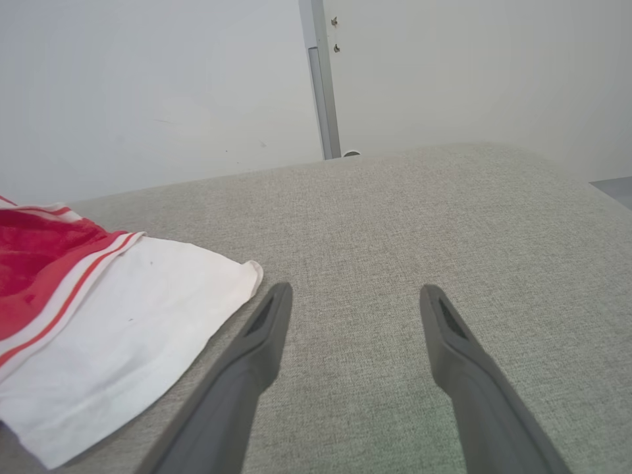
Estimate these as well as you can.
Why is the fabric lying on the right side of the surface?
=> The fabric is actually on the left side of the surface, not the right.
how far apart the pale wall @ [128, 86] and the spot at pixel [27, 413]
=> The spot at pixel [27, 413] lies at a distance from the pale wall @ [128, 86] of about 49.1 centimeters.
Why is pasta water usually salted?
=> Salting the water seasons the pasta as it cooks.
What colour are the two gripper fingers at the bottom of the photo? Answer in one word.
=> Grey
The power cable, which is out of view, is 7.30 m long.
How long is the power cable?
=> 7.30 m
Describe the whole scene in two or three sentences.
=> A flat surface with a grey, fabric-like texture fills most of the view, with pale panels behind it. On the left lies a piece of white and red fabric with striped edging. Two gripper fingers reach in from the bottom of the photo.
